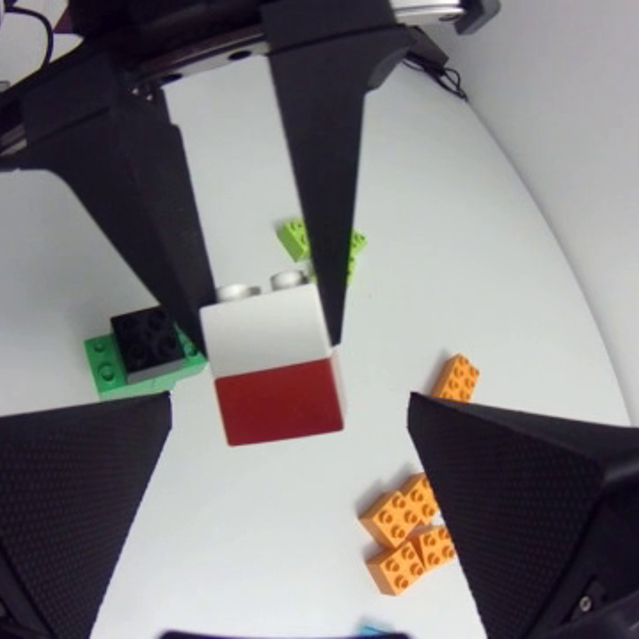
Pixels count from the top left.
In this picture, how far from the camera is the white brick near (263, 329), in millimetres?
102mm

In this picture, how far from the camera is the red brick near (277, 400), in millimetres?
101mm

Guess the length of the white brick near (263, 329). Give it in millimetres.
31mm

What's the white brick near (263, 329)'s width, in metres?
0.018m

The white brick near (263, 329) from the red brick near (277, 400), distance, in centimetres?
1.8cm

